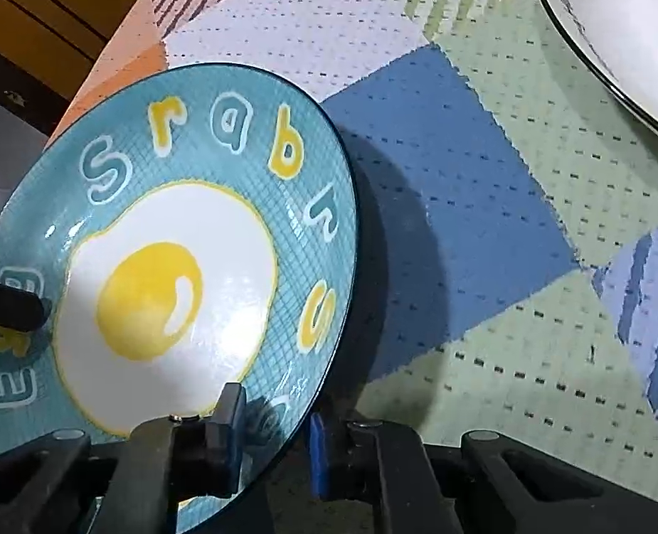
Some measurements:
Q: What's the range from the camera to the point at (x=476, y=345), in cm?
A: Looks like 16.3 centimetres.
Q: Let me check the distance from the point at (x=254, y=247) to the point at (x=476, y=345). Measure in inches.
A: Straight line: 3.4 inches.
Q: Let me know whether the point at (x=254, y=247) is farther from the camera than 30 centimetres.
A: No
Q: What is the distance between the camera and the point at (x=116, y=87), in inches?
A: Depth: 11.5 inches.
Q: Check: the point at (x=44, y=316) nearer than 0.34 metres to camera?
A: Yes
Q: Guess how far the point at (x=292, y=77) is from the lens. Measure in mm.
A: About 237 millimetres from the camera.
